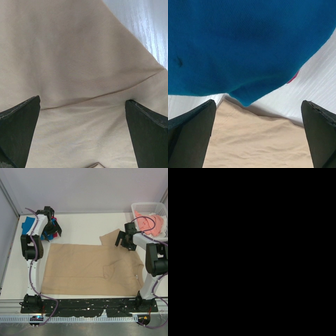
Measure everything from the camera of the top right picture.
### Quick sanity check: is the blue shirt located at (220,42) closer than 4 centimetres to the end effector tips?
no

